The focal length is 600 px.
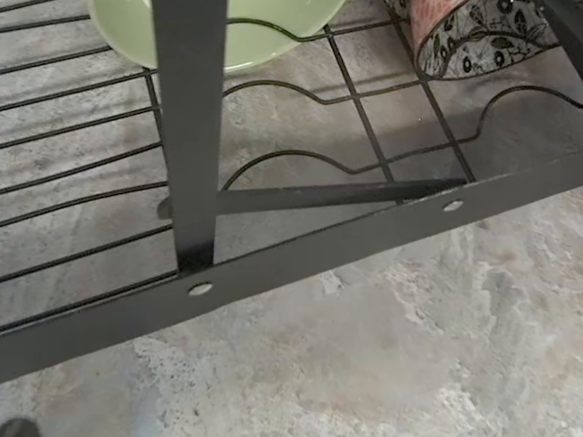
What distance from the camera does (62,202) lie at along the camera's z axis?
0.273 meters

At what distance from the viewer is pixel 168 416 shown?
250 mm

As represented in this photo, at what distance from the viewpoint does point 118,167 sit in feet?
0.917

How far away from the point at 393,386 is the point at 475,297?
0.053m

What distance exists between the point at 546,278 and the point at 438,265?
2.03 inches

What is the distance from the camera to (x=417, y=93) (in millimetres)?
304

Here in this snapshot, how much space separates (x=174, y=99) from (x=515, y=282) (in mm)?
212

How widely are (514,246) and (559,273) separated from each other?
0.075 ft

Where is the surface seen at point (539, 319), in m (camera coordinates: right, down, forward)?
(0.112, 0.041, 0.273)

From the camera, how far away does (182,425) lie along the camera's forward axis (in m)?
0.250

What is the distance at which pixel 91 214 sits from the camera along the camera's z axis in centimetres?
27.3

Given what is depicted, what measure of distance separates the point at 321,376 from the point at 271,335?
0.084 feet

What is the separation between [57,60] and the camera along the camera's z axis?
11.59 inches

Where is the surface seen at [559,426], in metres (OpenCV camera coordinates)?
(0.112, 0.079, 0.259)

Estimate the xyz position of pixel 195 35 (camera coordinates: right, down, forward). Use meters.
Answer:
(-0.016, -0.029, 0.098)

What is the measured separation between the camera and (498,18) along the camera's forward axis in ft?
0.962

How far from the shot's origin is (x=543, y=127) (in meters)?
0.303
